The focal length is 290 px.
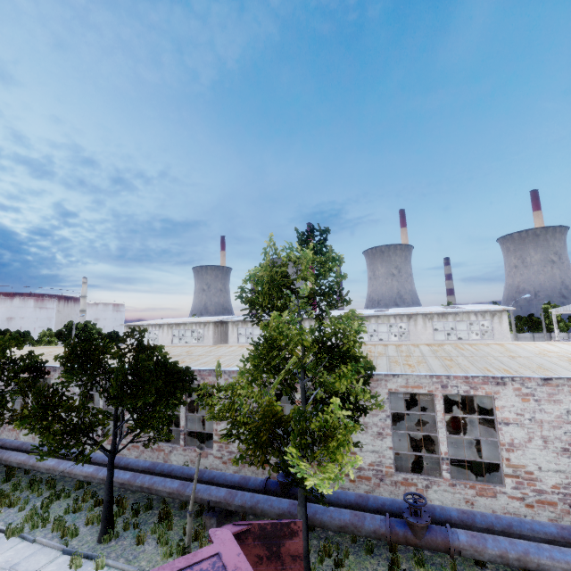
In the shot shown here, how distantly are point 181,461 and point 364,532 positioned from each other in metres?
9.84

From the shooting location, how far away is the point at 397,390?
1162cm

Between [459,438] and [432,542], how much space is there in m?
11.3

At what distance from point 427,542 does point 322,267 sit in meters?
8.14

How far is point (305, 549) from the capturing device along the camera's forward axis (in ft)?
24.7

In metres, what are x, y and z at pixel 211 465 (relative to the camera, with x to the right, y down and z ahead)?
(-3.63, 8.76, 13.91)

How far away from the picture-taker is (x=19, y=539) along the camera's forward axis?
9961mm

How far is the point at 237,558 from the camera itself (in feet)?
16.1

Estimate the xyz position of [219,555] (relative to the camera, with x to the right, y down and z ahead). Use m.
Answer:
(-1.17, 4.74, 5.02)

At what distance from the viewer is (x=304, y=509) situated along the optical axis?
7.81 metres

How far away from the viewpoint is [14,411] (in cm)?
1509

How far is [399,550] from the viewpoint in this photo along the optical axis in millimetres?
8961

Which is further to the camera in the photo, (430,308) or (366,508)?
(430,308)

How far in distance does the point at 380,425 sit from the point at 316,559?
197 inches

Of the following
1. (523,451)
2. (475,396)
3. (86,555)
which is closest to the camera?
(86,555)

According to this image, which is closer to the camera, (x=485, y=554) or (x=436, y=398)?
(x=485, y=554)

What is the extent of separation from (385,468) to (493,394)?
16.5ft

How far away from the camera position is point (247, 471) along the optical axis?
43.5ft

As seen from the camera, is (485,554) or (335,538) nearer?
(485,554)

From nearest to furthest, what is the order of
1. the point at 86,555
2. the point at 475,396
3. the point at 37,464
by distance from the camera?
the point at 86,555 → the point at 37,464 → the point at 475,396

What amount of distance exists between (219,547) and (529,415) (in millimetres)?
11030

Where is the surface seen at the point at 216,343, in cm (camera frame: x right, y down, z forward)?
(-994, 840, 4106)

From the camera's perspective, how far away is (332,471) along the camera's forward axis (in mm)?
6328
